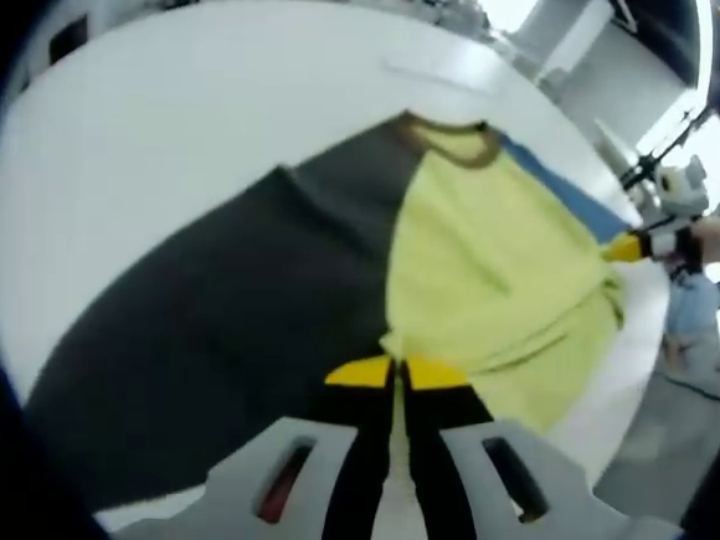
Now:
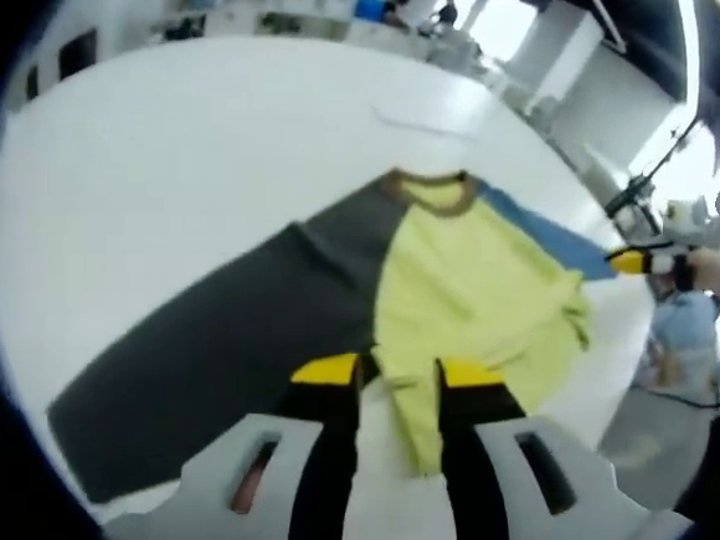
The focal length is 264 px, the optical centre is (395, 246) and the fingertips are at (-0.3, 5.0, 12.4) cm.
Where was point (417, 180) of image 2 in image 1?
[433, 126]
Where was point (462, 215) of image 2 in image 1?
[486, 168]
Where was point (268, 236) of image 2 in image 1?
[251, 183]
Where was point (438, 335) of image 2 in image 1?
[468, 310]
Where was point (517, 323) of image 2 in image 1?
[554, 295]
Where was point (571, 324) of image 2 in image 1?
[607, 298]
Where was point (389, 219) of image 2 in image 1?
[402, 165]
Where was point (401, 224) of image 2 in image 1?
[417, 171]
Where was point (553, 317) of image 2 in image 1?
[588, 290]
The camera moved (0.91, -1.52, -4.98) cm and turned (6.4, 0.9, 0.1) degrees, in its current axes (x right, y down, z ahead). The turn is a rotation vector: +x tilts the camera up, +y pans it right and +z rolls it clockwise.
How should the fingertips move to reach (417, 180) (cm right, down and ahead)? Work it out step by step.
Match in image 1: (433, 126)
Lens distortion: too large to triangulate
Estimated depth ≈ 31.9 cm
Right of the camera ≈ 2.7 cm
Down from the camera ≈ -8.2 cm
From the fingertips = (right, down, depth) − fingertips = (2.7, -8.2, 31.9) − (-0.3, 5.0, 12.4) = (3.0, -13.2, 19.5) cm
Would closing now pinch that exact spot? no
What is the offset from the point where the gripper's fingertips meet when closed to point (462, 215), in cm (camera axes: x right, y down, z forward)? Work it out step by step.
Match in image 1: (486, 168)
Lens distortion: too large to triangulate
Estimated depth ≈ 31.8 cm
Right of the camera ≈ 8.2 cm
Down from the camera ≈ -3.9 cm
From the fingertips = (right, down, depth) − fingertips = (8.2, -3.9, 31.8) − (-0.3, 5.0, 12.4) = (8.5, -8.9, 19.4) cm
Would closing now pinch that exact spot? no
